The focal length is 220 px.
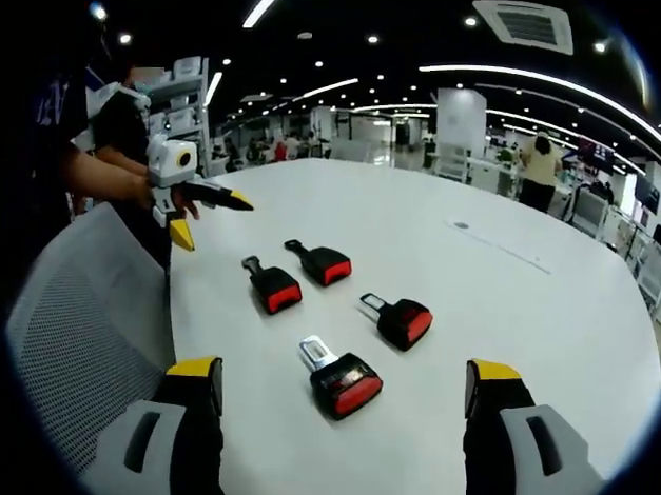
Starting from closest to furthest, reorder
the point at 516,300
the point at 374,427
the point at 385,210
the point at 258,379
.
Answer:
1. the point at 374,427
2. the point at 258,379
3. the point at 516,300
4. the point at 385,210

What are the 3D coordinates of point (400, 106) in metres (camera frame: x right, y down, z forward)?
(1.962, -4.073, 5.306)

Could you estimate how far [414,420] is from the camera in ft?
0.459

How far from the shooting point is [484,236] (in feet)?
1.451

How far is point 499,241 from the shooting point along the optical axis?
0.418m

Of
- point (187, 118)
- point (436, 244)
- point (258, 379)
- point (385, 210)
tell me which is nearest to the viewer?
point (258, 379)

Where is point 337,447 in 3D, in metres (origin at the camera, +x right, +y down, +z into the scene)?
(0.005, 0.159, 0.126)

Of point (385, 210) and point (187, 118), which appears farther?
point (187, 118)

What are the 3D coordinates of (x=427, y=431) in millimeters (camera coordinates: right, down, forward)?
(81, 155, 128)

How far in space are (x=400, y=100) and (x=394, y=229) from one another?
21.788 feet

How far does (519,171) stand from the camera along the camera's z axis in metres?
2.279

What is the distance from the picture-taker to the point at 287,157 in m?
4.943

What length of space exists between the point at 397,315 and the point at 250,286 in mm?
213

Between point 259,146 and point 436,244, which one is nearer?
point 436,244

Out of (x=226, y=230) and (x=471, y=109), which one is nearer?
(x=226, y=230)

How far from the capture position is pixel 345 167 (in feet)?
4.065

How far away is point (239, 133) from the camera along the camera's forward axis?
17.897 feet

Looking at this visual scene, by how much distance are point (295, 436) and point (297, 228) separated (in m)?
0.419

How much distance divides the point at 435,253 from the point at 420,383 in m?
0.266

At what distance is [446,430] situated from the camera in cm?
12.4

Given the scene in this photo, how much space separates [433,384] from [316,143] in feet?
18.354

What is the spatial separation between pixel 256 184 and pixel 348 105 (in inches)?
246.39

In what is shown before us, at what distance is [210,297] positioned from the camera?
29.4cm
